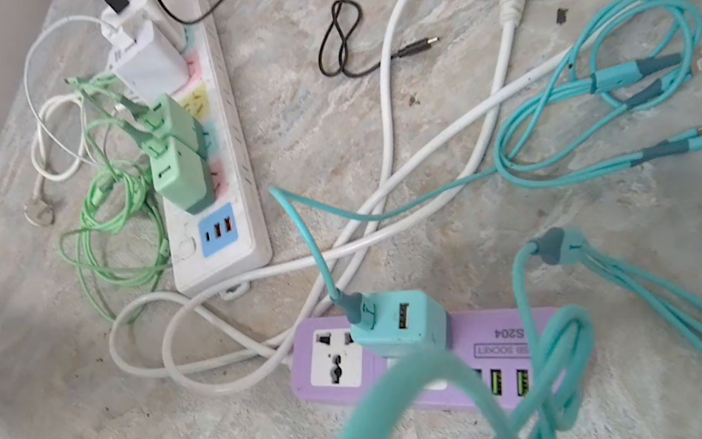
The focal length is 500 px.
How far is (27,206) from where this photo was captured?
505 mm

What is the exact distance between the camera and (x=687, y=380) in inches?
10.50

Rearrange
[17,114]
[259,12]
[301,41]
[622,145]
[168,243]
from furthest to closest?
[17,114], [259,12], [301,41], [168,243], [622,145]

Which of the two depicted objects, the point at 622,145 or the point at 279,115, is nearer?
the point at 622,145

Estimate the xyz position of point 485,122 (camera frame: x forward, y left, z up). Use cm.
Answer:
(35.6, -8.4, 5.6)

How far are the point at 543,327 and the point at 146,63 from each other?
36.8 cm

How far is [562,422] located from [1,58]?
0.840 meters

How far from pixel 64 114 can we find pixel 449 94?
1.573 ft

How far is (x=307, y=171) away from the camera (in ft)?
1.335

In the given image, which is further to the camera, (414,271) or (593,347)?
(414,271)

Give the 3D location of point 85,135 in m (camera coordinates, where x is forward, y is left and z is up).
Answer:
(0.541, 0.305, 0.088)

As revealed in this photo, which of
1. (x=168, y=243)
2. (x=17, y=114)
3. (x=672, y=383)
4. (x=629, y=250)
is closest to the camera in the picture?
(x=672, y=383)

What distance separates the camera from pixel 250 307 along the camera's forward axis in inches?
14.96

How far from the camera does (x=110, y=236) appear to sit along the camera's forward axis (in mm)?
478

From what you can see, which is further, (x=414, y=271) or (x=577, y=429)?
(x=414, y=271)

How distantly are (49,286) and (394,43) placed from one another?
412 millimetres

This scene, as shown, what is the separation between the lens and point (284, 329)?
362mm

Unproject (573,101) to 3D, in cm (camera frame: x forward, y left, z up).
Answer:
(34.6, -13.3, 6.5)

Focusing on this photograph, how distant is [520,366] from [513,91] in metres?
0.167

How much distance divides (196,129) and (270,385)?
0.676 ft

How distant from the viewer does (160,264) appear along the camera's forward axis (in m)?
0.427

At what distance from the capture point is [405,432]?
0.303m

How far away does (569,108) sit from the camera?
345mm
